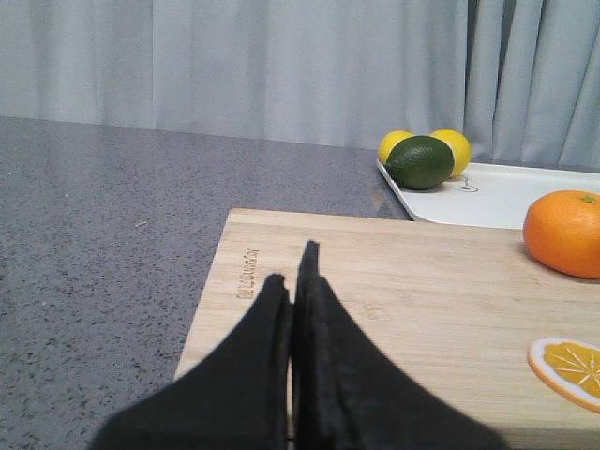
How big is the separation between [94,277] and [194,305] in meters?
0.079

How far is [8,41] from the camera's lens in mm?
712

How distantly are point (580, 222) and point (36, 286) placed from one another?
0.383 metres

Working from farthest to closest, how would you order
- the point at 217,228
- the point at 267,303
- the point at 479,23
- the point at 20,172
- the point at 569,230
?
the point at 479,23 → the point at 20,172 → the point at 217,228 → the point at 569,230 → the point at 267,303

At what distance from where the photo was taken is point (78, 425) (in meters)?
0.201

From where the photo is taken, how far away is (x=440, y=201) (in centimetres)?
54.6

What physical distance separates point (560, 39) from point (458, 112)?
0.190 metres

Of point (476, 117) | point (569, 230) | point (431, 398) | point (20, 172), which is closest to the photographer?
point (431, 398)

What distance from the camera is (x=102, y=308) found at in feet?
0.939

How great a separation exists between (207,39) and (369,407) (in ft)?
2.403

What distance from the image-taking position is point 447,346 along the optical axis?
260mm

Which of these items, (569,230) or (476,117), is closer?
(569,230)

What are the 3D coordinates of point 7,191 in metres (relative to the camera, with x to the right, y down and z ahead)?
(-0.291, -0.012, 0.459)

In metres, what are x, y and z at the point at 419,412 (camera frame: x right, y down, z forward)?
(0.016, 0.028, 0.063)

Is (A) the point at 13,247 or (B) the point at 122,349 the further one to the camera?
(A) the point at 13,247

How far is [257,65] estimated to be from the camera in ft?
2.424

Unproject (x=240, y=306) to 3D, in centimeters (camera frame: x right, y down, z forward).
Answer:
(-3.6, 6.1, 27.5)

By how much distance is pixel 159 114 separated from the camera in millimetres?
759

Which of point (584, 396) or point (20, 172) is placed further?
point (20, 172)

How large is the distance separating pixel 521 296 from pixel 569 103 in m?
0.595

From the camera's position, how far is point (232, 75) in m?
0.743

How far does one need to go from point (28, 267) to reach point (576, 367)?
0.350 m

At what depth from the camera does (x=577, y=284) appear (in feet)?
1.138
